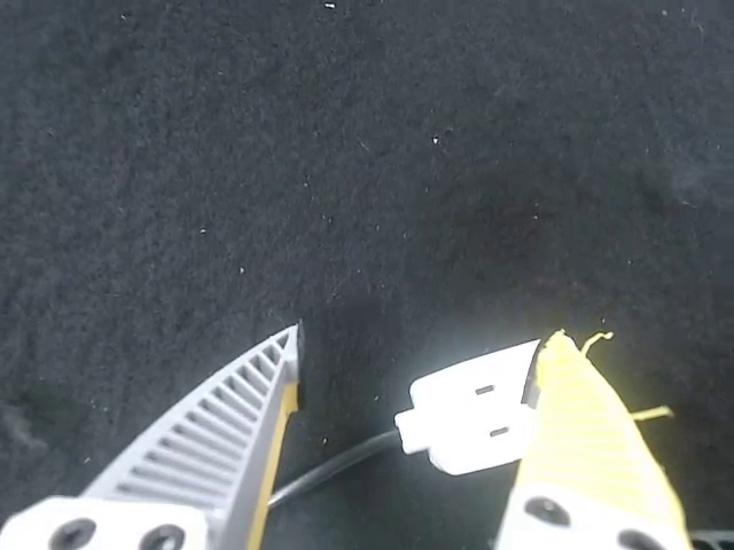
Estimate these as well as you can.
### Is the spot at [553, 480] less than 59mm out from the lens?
no

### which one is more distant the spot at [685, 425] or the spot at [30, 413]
the spot at [685, 425]

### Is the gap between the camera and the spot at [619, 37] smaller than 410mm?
yes

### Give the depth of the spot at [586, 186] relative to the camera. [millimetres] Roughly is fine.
about 195mm

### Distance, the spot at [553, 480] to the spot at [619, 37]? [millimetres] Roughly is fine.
about 202mm

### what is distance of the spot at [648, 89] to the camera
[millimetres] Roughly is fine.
about 212mm

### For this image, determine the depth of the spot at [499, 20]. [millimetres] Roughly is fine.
about 209mm

